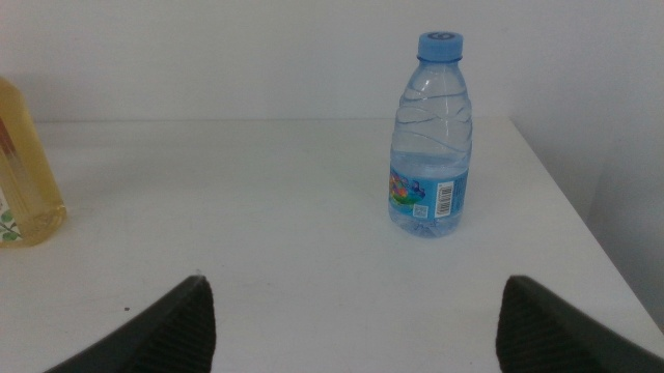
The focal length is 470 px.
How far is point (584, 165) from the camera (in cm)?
65.2
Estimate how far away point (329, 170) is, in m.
0.514
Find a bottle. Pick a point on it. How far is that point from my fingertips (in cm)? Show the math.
Where the fingertips would meet: at (354, 315), depth ≈ 11.9 cm
Bottle: at (432, 135), depth ≈ 35.4 cm
Forward = object depth − fingertip depth = 35.4 − 11.9 = 23.5 cm
Right of the fingertips ≈ 7.3 cm
Down from the fingertips ≈ -7.3 cm
Straight-line distance = √(forward² + right² + down²) = √(23.5² + 7.3² + (-7.3)²) = 25.7 cm
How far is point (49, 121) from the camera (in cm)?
64.3
